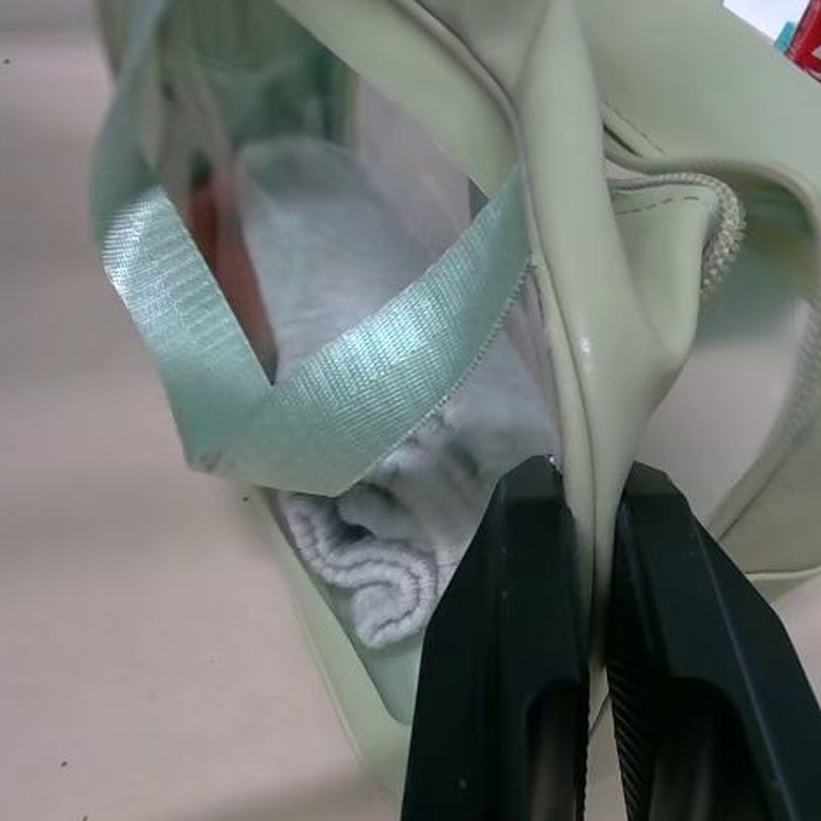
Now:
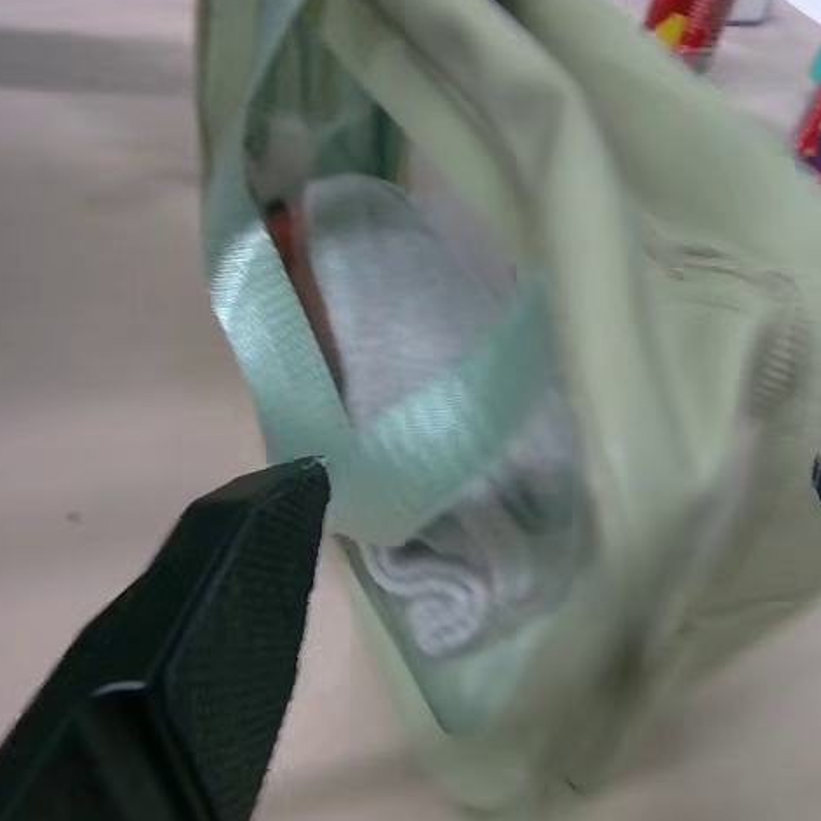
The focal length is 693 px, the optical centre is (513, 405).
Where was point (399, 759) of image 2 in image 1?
[341, 775]
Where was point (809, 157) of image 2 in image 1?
hidden
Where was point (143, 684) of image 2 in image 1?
on the gripper
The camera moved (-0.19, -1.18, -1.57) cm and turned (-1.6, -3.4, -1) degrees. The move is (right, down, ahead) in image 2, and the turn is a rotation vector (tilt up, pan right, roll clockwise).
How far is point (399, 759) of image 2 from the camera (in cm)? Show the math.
Same point in image 1: (341, 775)
Lens distortion: small
With the camera's turn undone = (341, 775) rotated by (1.6, 3.4, 1) degrees = (380, 743)
Parallax in x = 380 − 399 = -19 px
Pixels from centre = 380 − 513 = -133 px
Depth = (focal length × move right − pixels from centre × move ahead) / parallax = (693 × (-0.19) − (-133) × (-1.57)) / (-19) = (-131.67 − 208.81) / (-19) = -340.48 / (-19) = 17.9 cm
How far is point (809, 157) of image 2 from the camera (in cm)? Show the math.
Same point in image 1: hidden, so can't triangulate
Estimated depth ≈ 39.7 cm
